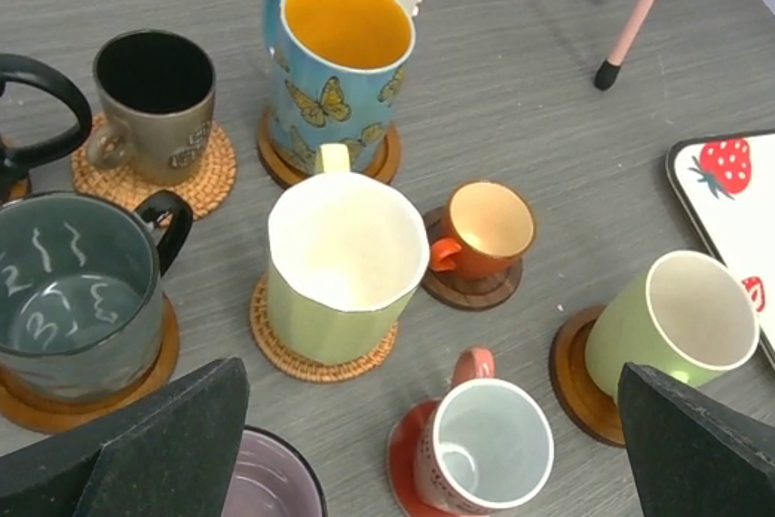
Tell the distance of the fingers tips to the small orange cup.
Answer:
It measures 28.5 cm.
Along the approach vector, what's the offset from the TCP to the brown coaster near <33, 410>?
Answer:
9.4 cm from the fingertips.
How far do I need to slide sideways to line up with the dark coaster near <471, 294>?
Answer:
2.5 cm right, roughly.
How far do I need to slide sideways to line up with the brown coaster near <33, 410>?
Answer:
Roughly 22.2 cm left.
